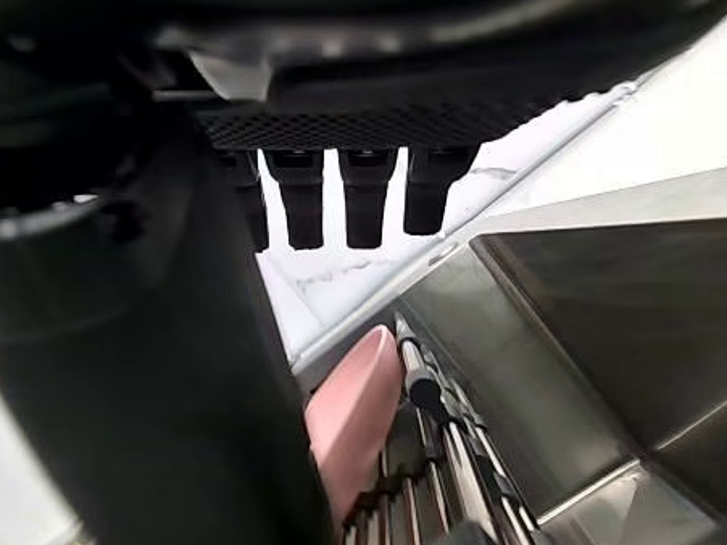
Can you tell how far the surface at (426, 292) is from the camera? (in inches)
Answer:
14.8 inches
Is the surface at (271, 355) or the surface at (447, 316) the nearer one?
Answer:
The surface at (271, 355)
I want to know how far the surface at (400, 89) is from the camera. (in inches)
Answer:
2.4 inches
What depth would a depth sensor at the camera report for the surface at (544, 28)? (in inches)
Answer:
2.1 inches
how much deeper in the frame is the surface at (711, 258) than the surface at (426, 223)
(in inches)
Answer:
2.0 inches
